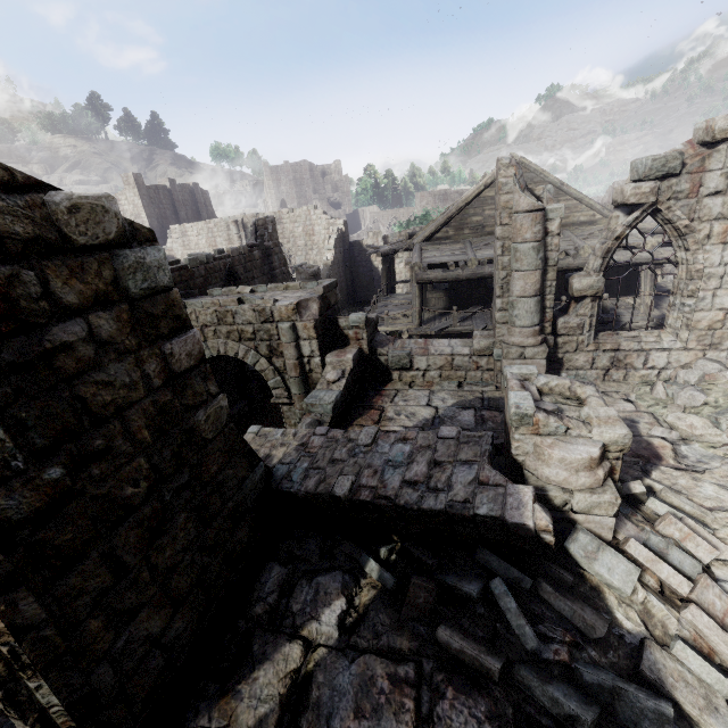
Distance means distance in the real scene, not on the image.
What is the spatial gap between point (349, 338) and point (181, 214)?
130 feet

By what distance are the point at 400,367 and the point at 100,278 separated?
8092 mm

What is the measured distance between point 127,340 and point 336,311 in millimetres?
7833

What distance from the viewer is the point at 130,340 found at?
11.4ft

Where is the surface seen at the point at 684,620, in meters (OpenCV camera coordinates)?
(3.40, 2.72, 3.86)

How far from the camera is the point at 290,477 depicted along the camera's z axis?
229 inches

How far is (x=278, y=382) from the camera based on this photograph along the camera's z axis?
10.4m

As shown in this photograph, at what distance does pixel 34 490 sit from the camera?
2.71 meters

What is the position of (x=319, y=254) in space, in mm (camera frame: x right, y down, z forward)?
(-4158, -10159, 33688)

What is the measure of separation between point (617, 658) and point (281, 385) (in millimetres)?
8680

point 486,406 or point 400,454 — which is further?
point 486,406

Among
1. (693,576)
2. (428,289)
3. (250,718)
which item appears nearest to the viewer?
(250,718)

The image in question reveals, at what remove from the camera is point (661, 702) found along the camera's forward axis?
3174 millimetres

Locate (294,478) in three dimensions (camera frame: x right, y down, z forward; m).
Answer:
(-1.11, 1.81, 5.76)

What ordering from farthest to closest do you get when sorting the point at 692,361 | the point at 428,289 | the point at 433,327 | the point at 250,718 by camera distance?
the point at 428,289, the point at 433,327, the point at 692,361, the point at 250,718

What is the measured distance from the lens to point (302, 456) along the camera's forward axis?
6.11 meters

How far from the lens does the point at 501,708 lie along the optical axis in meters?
3.54

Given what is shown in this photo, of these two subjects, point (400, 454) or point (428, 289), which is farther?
point (428, 289)

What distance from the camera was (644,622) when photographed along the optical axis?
384 centimetres

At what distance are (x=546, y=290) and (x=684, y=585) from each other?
624 centimetres

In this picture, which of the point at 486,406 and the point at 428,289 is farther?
the point at 428,289

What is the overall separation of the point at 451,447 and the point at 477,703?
265 cm

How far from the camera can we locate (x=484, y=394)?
9.41m
